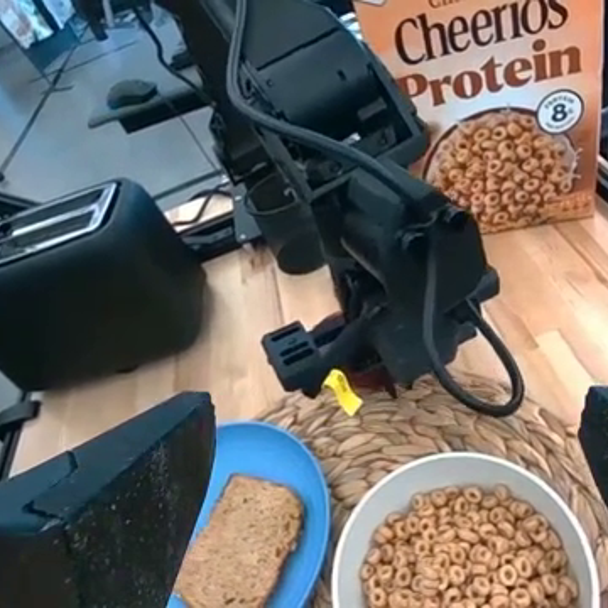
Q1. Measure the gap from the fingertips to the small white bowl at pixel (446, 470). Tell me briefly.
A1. Around 28.5 cm to the small white bowl at pixel (446, 470).

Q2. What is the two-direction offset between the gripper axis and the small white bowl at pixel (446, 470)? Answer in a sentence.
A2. In the gripper frame, pointing the fingers straight at the small white bowl at pixel (446, 470) calls for a shift of 5.4 cm to the right and 18.0 cm down.

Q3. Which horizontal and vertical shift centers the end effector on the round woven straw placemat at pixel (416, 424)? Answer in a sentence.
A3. Adjust 4.4 cm to the right and 20.5 cm down.

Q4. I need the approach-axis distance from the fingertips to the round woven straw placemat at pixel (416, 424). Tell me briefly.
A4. Still 31.2 cm.

